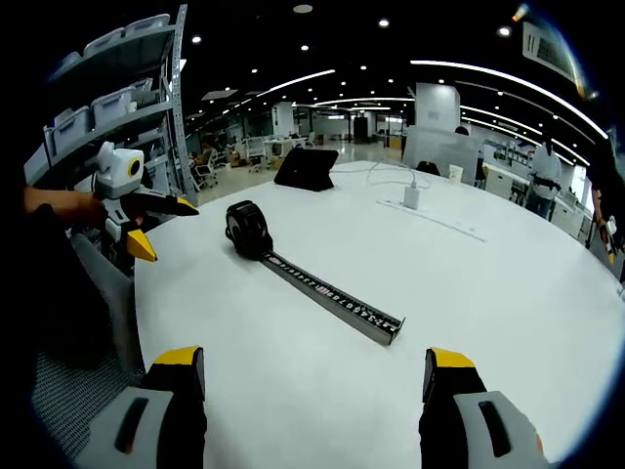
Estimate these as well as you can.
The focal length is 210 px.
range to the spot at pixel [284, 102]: 4878 mm
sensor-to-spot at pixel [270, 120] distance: 5148 mm
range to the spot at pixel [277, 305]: 243 mm
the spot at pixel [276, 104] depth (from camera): 4885 mm
